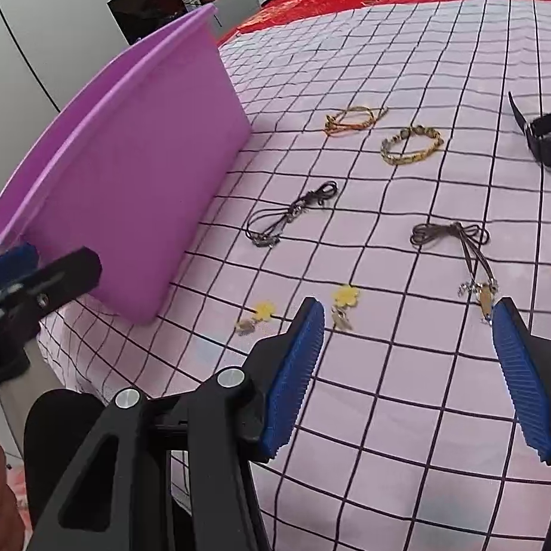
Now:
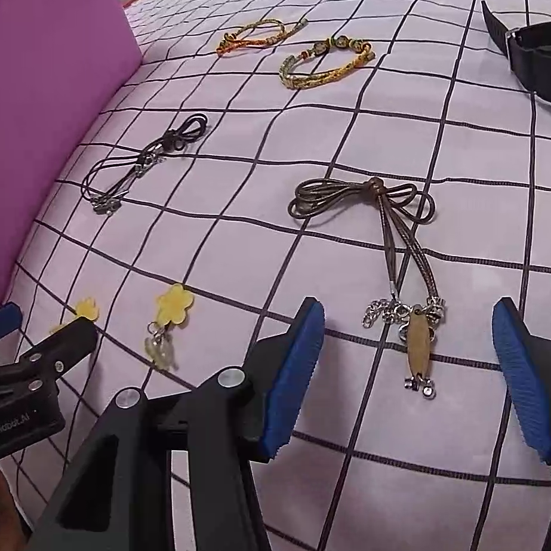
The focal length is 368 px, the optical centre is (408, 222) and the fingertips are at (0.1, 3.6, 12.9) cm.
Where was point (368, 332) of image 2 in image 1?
[460, 298]
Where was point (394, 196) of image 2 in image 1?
[467, 231]
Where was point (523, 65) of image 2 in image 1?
[535, 146]
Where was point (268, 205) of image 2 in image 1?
[396, 238]
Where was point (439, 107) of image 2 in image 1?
[487, 177]
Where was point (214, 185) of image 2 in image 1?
[354, 228]
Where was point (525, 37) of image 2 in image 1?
[535, 127]
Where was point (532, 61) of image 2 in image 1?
[540, 144]
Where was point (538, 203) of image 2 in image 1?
[543, 230]
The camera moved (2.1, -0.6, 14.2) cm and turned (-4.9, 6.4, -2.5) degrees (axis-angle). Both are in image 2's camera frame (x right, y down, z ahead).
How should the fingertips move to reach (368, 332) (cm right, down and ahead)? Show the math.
Same point in image 1: (460, 298)
Lens distortion: small
Without the rotation = (460, 298) rotated by (4.9, -6.4, 2.5) degrees = (416, 266)
Shift in y = 266 - 332 = -66 px
Pixels from centre = 266 - 222 = 44 px
Depth = (focal length · move down - pixels from centre · move ahead) / shift = (368 · (-0.6) - 44 · 14.2) / (-66) = (-220.8 - 624.8) / (-66) = -845.6 / (-66) = 12.8 cm
Right of the camera = (x - centre x) · depth / focal length = (368 - 408) · 12.8 / 368 = -1.4 cm
Down from the camera = (y - centre y) · depth / focal length = (332 - 222) · 12.8 / 368 = 3.8 cm
From the fingertips = (right, down, depth) - fingertips = (-1.4, 3.8, 12.8) - (0.1, 3.6, 12.9) = (-1.5, 0.2, -0.1) cm
Would the fingertips close on that exact spot? yes
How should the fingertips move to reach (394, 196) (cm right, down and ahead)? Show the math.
Same point in image 1: (467, 231)
Lens distortion: small
Without the rotation = (467, 231) rotated by (4.9, -6.4, 2.5) degrees = (426, 201)
Shift in x = 426 - 394 = 32 px
Pixels from centre = 426 - 408 = 18 px
Depth = (focal length · move right - pixels from centre · move ahead) / shift = (368 · 2.1 - 18 · 14.2) / 32 = (772.8 - 255.6) / 32 = 517.2 / 32 = 16.2 cm
Right of the camera = (x - centre x) · depth / focal length = (394 - 408) · 16.2 / 368 = -0.6 cm
Down from the camera = (y - centre y) · depth / focal length = (196 - 222) · 16.2 / 368 = -1.1 cm
From the fingertips = (right, down, depth) - fingertips = (-0.6, -1.1, 16.2) - (0.1, 3.6, 12.9) = (-0.7, -4.7, 3.3) cm
Would the fingertips close on that exact spot? no
